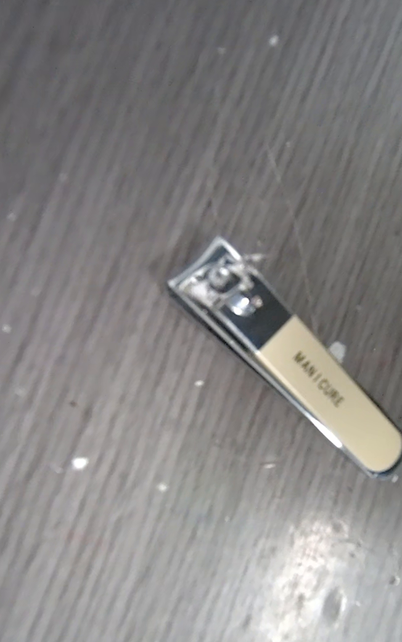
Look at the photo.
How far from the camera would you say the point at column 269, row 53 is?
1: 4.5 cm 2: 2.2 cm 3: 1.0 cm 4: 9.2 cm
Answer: 4
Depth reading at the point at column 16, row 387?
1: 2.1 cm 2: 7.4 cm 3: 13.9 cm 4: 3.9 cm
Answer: 2
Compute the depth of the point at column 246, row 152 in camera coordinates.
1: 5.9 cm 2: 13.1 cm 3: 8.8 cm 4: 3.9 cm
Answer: 3
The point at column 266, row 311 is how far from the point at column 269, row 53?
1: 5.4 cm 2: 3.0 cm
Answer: 1
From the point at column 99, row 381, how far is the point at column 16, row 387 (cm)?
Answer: 1.2 cm.
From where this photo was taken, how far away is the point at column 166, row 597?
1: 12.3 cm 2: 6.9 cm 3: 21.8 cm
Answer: 2
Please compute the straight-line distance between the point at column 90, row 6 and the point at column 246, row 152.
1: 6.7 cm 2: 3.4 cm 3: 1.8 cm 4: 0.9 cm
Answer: 2
